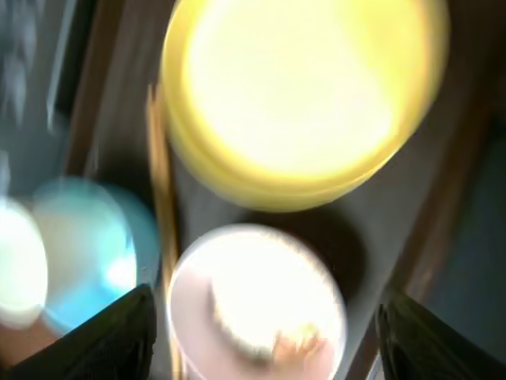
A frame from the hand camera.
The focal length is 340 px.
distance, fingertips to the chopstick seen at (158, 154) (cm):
21.2
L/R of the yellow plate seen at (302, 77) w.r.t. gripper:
right
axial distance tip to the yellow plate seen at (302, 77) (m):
0.175
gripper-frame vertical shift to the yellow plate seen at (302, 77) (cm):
up by 4.3
